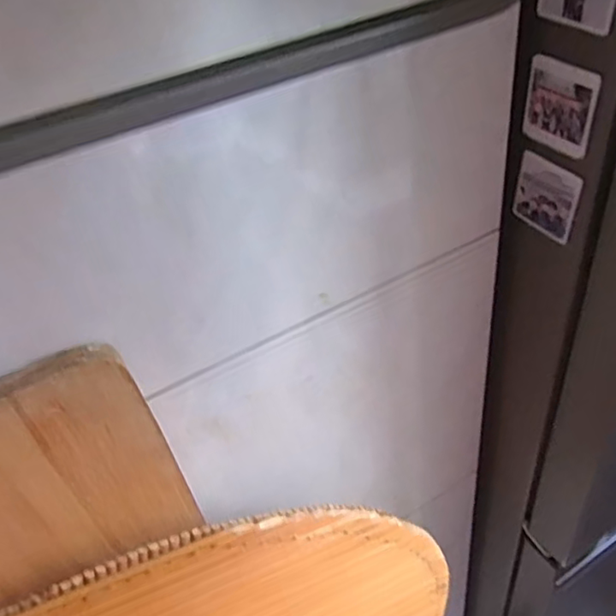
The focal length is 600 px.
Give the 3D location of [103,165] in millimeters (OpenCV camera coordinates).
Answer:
(-89, -61, 285)

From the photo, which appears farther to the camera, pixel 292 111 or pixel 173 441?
pixel 173 441

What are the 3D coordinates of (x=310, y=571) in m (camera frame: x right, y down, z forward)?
(0.002, 0.187, 0.409)

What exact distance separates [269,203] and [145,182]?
0.227 feet

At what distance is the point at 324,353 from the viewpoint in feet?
1.341

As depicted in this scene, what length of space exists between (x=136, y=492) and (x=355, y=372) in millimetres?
171

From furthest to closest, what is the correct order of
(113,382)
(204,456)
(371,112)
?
(204,456), (371,112), (113,382)

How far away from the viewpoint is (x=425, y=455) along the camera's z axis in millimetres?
555

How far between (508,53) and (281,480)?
1.082 feet

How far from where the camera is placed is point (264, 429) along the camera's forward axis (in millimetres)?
416

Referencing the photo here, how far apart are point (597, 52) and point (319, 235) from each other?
0.183 metres

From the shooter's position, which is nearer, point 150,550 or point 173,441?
point 150,550

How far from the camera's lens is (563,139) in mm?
375

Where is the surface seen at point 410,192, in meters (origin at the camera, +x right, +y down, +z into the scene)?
(0.066, -0.072, 0.387)

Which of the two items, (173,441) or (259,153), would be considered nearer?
(259,153)

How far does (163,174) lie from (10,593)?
24.4 centimetres

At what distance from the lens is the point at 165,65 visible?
10.84 inches

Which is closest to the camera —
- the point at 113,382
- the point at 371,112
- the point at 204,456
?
the point at 113,382

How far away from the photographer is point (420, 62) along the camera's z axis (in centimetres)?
34.2

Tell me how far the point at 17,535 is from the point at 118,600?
63 millimetres

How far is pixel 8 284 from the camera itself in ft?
0.940

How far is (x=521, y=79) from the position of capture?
38.3 cm

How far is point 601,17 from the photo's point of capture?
32.5 centimetres
